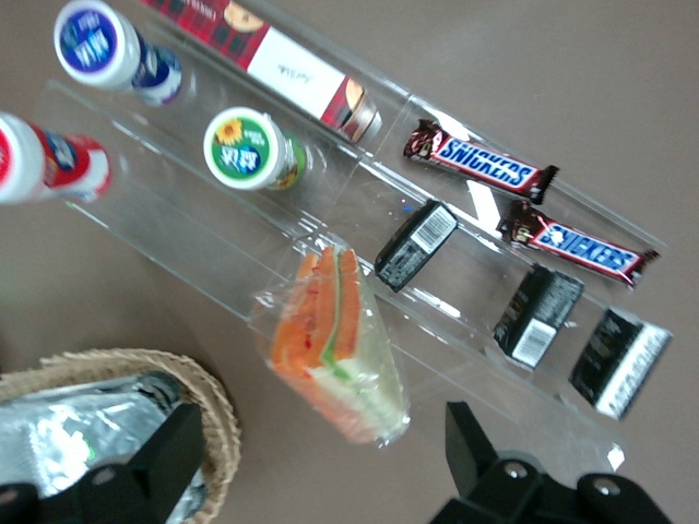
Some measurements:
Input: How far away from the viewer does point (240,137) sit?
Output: 28.8 centimetres
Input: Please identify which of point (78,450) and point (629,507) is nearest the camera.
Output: Point (629,507)
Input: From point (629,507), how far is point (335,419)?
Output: 20.5 centimetres
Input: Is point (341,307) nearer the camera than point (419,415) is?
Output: Yes
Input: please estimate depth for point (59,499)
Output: 9.5 centimetres
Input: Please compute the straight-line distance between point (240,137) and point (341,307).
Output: 14.1 centimetres
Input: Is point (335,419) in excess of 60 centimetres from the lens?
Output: No
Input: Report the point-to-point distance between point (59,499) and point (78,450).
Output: 46.4 centimetres
